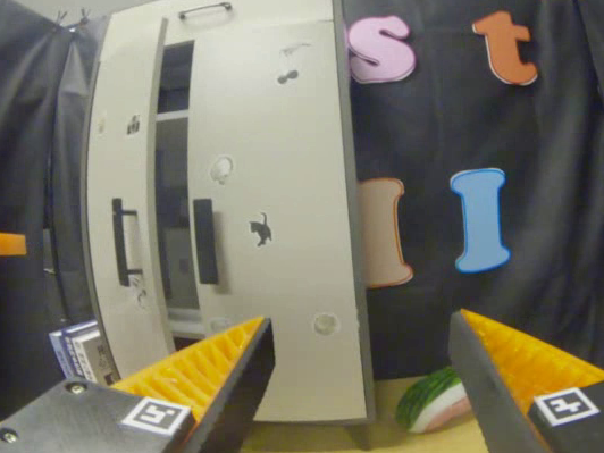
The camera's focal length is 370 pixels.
What's the camera depth reading for the watermelon-slice toy seen at column 438, row 397, in centimetres?
Around 69.9 cm.
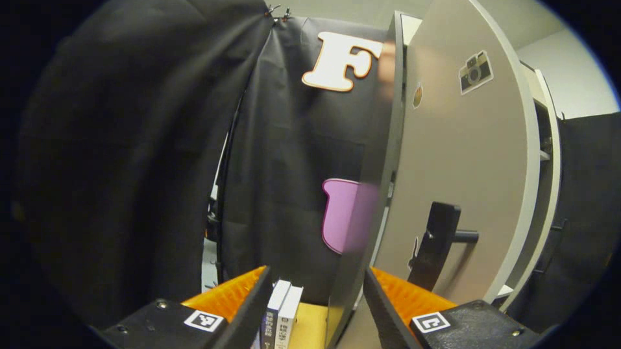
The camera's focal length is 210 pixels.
What's the camera depth reading for the spot at column 355, row 119, in centimetres?
Around 64.5 cm.
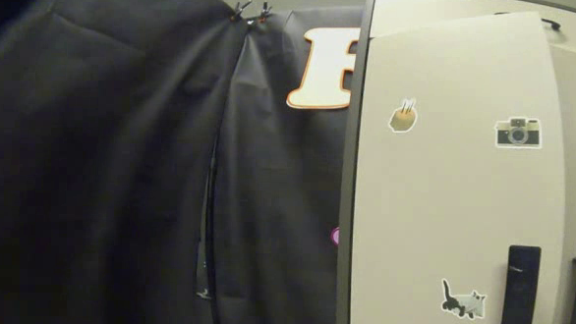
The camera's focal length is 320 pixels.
What's the camera depth reading for the pale grey cabinet seen at column 457, row 32, in centimetres?
Around 33.7 cm.
